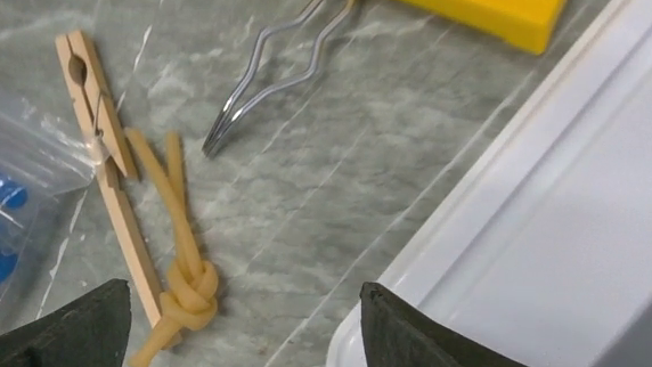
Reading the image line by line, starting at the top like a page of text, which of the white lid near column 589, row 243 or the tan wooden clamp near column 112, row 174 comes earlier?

The tan wooden clamp

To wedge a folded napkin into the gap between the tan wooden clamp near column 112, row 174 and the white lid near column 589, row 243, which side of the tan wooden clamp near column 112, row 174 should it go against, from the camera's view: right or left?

Right

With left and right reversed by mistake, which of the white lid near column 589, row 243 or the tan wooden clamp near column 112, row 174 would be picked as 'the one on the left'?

The white lid

